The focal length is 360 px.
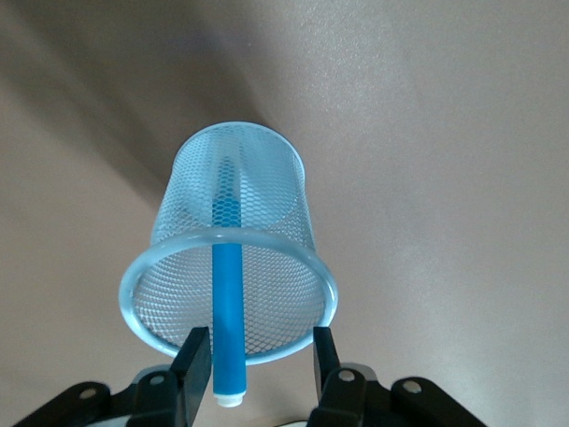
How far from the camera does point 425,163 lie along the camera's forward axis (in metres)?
0.222

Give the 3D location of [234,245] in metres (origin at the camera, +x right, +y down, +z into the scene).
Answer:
(-0.023, 0.015, 0.171)

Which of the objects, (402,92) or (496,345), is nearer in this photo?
(402,92)

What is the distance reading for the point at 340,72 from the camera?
18.2cm

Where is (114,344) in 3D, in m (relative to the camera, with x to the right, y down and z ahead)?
(-0.153, 0.118, 0.323)

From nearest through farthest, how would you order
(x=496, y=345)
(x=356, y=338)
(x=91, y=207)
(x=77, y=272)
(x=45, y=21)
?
(x=45, y=21) < (x=91, y=207) < (x=77, y=272) < (x=356, y=338) < (x=496, y=345)

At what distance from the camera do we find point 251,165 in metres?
0.161

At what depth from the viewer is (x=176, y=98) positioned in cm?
18.3

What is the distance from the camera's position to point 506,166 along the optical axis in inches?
9.01

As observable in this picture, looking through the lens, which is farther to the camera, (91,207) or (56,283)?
(56,283)

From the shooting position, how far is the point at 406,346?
365mm

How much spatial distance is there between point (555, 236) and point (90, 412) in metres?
0.319

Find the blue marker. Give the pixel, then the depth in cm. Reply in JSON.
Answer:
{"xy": [227, 296], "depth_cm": 16.4}

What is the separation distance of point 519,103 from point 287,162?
5.39 inches

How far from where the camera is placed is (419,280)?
298 millimetres

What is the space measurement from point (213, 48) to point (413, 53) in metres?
0.098

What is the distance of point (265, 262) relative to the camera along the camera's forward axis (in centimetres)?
20.9

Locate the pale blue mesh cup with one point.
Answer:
(263, 212)

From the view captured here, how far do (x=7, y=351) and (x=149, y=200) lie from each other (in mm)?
228
